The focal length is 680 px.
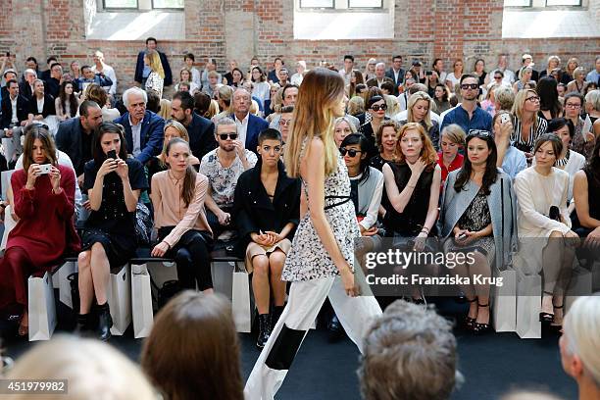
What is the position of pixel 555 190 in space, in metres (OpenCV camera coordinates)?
(2.00, -0.07, 5.33)

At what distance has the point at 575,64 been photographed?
1335 cm

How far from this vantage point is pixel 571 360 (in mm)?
1959

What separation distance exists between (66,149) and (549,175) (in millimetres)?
4484

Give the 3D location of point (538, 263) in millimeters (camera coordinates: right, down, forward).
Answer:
(1841, 488, 5258)

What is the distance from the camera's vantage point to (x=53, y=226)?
5.30 meters

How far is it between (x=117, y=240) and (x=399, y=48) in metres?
10.7

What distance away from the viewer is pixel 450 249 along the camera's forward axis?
17.4 feet

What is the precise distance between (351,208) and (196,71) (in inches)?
439

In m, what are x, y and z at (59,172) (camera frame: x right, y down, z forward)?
(-1.83, -0.21, 5.17)

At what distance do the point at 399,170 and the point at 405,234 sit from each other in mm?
527

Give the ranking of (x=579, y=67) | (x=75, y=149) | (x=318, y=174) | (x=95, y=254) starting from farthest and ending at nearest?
(x=579, y=67)
(x=75, y=149)
(x=95, y=254)
(x=318, y=174)

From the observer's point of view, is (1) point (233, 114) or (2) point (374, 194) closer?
(2) point (374, 194)

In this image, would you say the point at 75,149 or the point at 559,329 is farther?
the point at 75,149

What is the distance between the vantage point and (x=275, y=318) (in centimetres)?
509

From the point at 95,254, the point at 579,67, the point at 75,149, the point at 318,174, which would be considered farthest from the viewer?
the point at 579,67

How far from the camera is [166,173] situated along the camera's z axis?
18.0ft

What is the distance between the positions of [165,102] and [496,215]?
4263mm

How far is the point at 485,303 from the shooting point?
519 centimetres

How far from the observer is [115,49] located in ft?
48.3

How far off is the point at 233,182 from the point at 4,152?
222 inches

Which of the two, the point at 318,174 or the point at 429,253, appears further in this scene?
the point at 429,253

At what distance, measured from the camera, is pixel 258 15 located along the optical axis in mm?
14367
